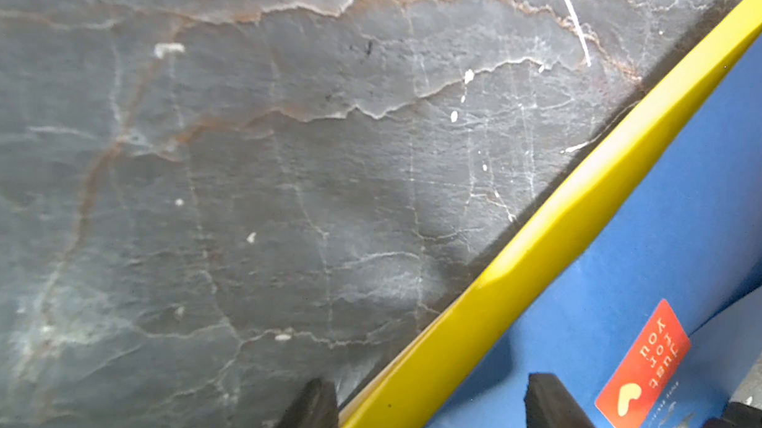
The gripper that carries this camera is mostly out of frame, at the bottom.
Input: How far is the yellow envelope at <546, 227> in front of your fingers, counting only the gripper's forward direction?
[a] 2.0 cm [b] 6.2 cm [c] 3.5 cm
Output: [c] 3.5 cm
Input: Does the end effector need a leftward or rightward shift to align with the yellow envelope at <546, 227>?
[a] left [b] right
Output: [b] right
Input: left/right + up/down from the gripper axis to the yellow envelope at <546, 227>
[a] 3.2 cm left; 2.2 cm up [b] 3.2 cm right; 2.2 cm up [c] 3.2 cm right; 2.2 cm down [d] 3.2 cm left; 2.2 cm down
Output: [b] 3.2 cm right; 2.2 cm up
